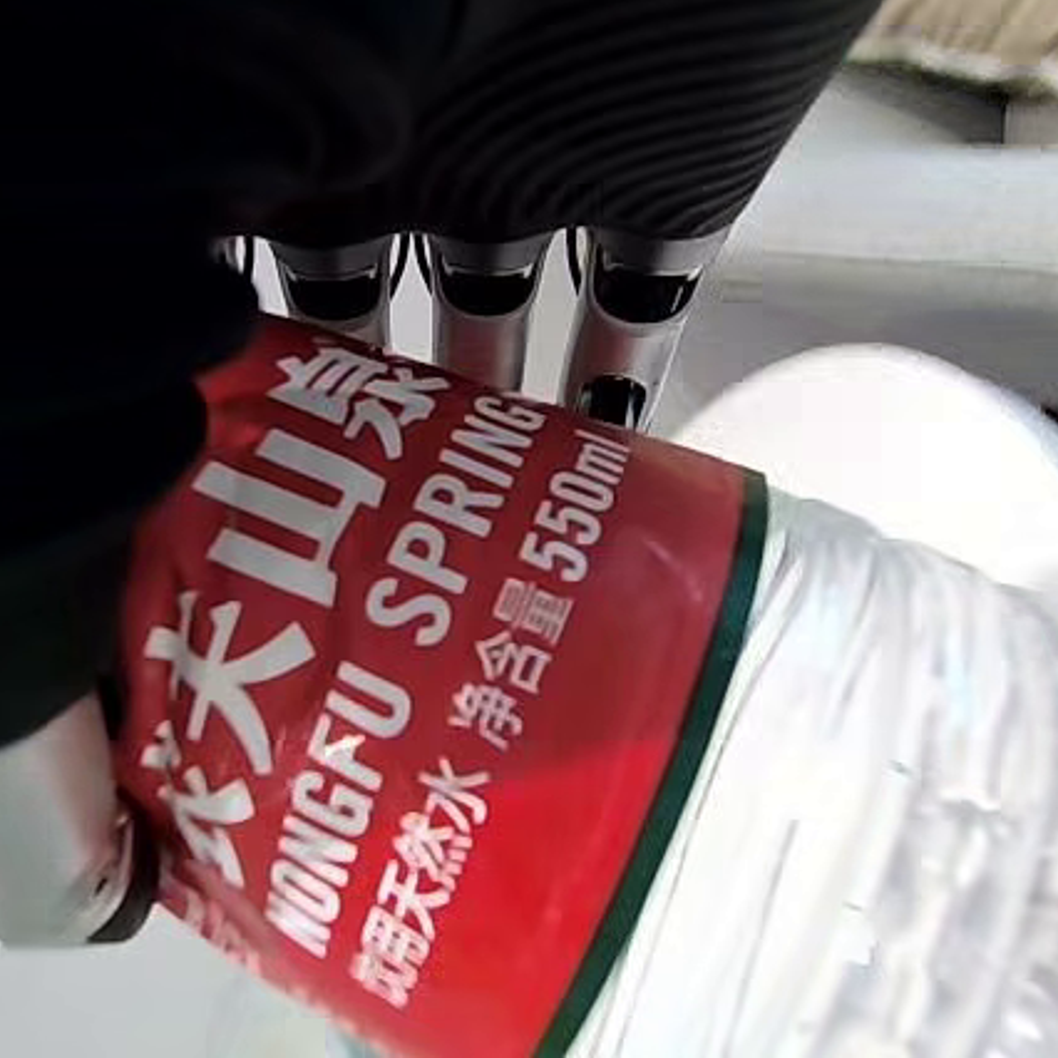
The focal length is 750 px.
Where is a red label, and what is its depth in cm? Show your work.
Pixel: (425, 597)
Endpoints: (289, 986), (492, 394)
Apparent size = √((492 - 289)² + (986 - 394)²) = 626 px
Physical size ≈ 7.0 cm
Depth = focal length · physical size / apparent size = 750 · 7.0 / 626 = 8.4 cm
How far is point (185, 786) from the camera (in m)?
0.08
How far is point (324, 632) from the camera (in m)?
0.08
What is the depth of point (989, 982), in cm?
7.1
